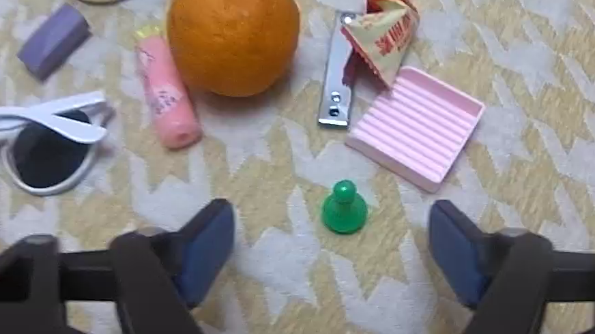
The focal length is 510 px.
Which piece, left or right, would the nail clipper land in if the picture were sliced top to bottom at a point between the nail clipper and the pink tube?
Right.
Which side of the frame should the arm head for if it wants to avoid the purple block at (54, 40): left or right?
Right.
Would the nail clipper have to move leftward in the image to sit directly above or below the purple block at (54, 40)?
Yes.
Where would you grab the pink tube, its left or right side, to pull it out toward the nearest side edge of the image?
Left.
